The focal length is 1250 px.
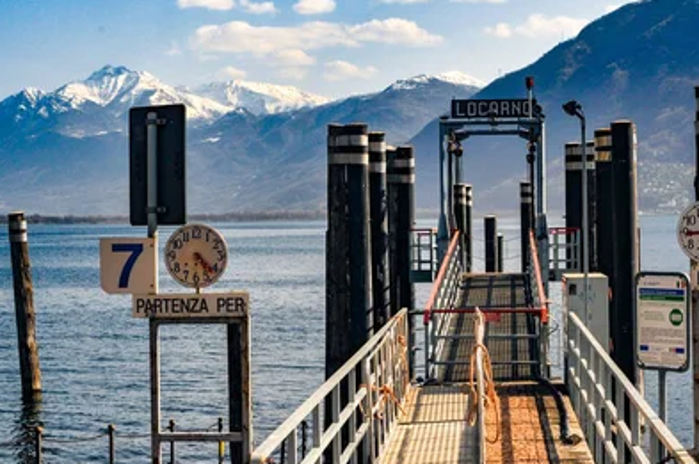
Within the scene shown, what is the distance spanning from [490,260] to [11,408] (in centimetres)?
1916

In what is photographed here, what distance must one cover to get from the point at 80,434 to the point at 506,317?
15.4 m

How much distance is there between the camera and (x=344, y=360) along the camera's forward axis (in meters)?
20.5

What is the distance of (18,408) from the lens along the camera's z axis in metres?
42.7

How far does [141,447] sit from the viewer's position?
1357 inches

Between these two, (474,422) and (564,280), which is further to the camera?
(564,280)

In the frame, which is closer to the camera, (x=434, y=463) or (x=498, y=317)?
(x=434, y=463)

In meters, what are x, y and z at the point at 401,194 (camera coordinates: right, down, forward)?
(1.25, -0.90, 30.24)

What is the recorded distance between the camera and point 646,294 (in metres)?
14.4

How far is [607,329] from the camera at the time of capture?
67.5 ft

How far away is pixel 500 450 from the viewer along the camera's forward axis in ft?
52.3

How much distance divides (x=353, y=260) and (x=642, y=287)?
621cm

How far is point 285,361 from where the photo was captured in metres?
54.3

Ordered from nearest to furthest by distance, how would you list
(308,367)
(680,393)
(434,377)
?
(434,377)
(680,393)
(308,367)

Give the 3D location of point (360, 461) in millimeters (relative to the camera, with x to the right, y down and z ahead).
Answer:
(133, 2845, 15564)

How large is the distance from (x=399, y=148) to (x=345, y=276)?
1291cm

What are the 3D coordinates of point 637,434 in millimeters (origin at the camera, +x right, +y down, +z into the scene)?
(2624, 1846, 11417)

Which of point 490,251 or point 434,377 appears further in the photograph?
point 490,251

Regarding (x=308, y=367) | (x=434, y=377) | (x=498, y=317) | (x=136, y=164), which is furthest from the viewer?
(x=308, y=367)

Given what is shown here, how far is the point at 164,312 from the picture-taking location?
401 inches

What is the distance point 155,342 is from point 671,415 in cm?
3201

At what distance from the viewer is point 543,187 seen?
36784 millimetres

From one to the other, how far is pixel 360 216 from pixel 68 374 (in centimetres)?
3525
